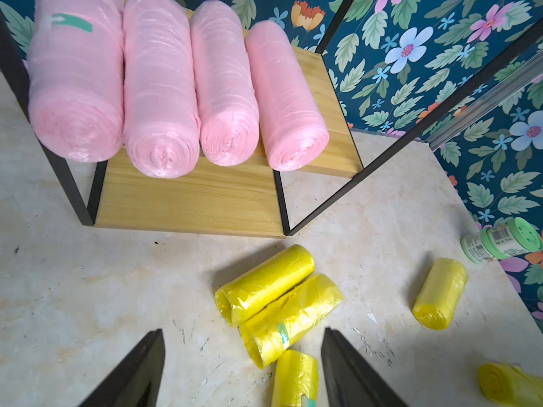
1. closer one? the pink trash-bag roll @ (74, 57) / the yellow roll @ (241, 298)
pink trash-bag roll
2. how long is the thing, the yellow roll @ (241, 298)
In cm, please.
14.7
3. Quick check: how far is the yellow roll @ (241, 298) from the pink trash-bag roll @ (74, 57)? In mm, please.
249
